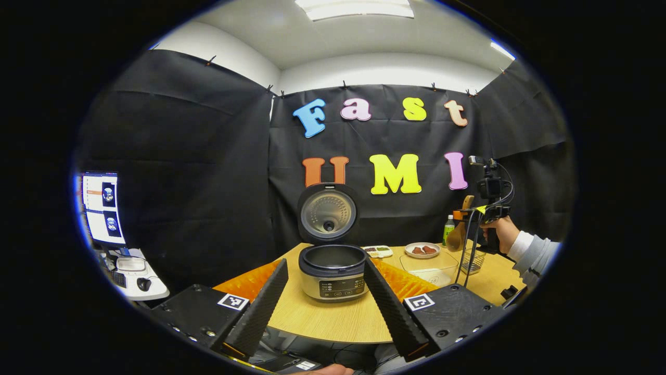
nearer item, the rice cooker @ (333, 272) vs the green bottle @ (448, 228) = rice cooker
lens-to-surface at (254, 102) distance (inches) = 37.9
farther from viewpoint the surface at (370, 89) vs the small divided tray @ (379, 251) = surface at (370, 89)
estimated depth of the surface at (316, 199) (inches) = 21.8
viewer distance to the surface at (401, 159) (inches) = 40.8
